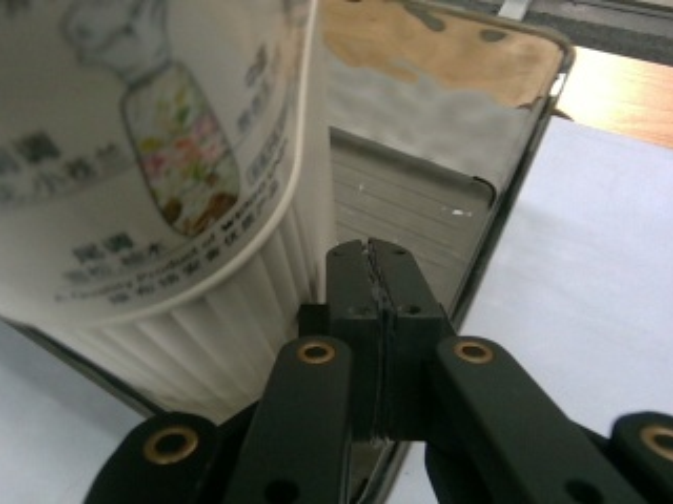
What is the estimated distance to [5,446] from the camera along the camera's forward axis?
16.0 centimetres

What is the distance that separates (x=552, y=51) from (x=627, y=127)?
0.444 ft

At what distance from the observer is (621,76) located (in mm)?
270

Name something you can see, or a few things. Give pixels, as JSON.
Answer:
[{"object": "cream bottle", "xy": [91, 158]}]

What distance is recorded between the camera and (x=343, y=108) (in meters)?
0.22

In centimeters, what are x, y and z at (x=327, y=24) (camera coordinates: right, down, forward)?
(-0.4, -9.1, 18.2)

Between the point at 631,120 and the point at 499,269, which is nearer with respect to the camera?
the point at 499,269

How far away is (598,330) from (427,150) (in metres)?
0.10

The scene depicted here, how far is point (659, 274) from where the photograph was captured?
0.18 meters

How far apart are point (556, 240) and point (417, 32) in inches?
4.01

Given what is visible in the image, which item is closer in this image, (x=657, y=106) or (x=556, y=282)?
(x=556, y=282)

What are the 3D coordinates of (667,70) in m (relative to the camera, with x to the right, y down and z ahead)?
(0.195, -0.107, 0.272)

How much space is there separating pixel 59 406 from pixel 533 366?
0.576 ft

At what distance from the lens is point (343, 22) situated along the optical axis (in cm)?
17.8

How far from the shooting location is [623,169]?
8.32 inches

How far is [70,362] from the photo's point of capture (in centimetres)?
17.2

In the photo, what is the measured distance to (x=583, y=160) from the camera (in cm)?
21.5

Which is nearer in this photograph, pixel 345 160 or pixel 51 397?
pixel 51 397
